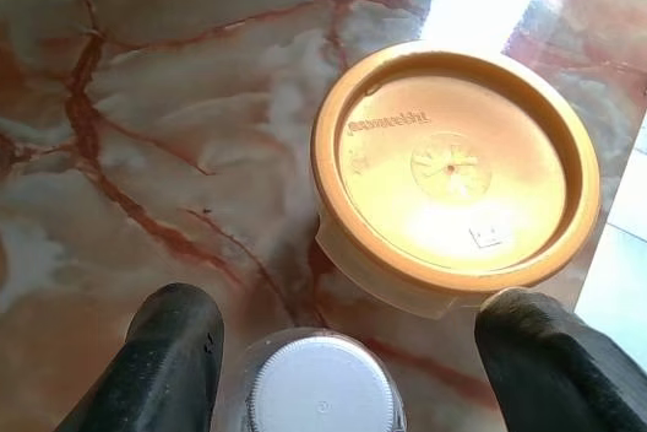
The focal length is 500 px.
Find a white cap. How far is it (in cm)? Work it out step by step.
Location: (320, 403)
Opposite edges: (249, 409), (393, 409)
Size in pixels = 393 − 249 = 144 px
Real size ≈ 2.7 cm
Distance from the camera = focal length × real size ÷ size in pixels = 500 × 2.7 ÷ 144 = 9.4 cm
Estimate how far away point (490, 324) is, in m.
0.102
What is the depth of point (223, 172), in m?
0.260
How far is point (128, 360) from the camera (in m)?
0.071
